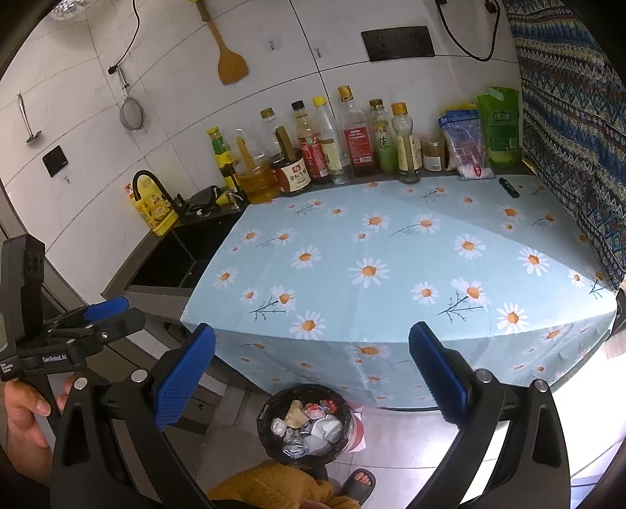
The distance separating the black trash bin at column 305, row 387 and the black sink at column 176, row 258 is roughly 70.5 cm.
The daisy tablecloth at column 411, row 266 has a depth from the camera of 36.5 cm.
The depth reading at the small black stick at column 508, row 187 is 40.1 cm.
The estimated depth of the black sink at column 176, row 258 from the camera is 88.1 cm.
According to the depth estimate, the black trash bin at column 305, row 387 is 60.7 cm from the camera.
